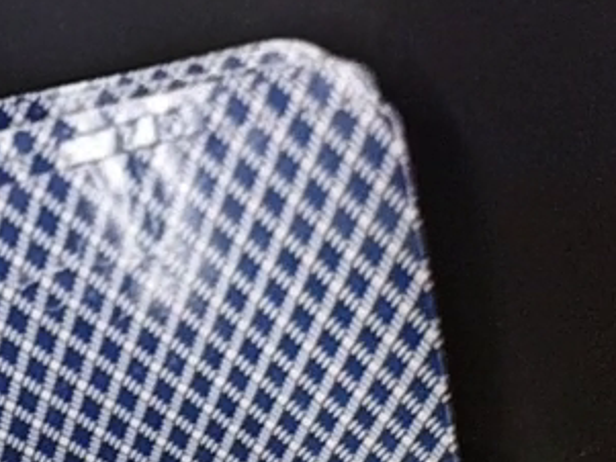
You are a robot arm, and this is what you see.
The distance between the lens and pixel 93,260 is 6.4 centimeters.
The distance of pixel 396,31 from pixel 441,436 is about 4.7 centimeters.
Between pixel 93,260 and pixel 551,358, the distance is 6.5 centimeters.
